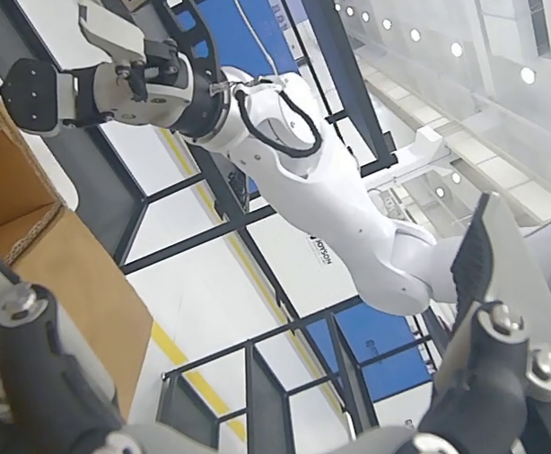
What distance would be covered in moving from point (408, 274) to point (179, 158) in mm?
2902

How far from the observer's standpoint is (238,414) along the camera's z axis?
2.05m

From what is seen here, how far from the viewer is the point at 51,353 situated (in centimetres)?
7.5

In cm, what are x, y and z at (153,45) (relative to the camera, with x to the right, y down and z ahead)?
(-8.2, -12.1, 27.5)

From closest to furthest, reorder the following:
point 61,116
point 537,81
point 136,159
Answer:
point 61,116, point 136,159, point 537,81

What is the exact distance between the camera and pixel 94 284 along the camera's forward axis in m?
0.32

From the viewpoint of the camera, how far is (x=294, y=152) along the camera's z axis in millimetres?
391

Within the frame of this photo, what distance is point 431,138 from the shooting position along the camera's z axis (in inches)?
218.41

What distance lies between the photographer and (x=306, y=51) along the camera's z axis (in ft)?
9.56

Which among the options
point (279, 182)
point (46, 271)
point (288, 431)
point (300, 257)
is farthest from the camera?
point (300, 257)

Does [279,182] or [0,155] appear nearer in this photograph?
[0,155]

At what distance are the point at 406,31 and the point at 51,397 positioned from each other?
6.69 m

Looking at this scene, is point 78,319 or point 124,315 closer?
point 78,319

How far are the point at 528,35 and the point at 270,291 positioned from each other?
4217 mm

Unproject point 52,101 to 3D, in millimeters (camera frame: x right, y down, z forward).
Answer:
(-174, -97, 322)

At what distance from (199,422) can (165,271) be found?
0.79m

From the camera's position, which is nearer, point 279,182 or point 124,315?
point 124,315

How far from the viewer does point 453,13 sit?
5.25 metres

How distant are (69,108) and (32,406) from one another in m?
0.31

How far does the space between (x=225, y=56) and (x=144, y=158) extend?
907 millimetres

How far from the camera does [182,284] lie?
2.44 metres

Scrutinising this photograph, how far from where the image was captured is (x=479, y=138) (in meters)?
5.68

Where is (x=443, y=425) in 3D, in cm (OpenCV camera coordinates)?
(2.6, 3.1, 6.9)
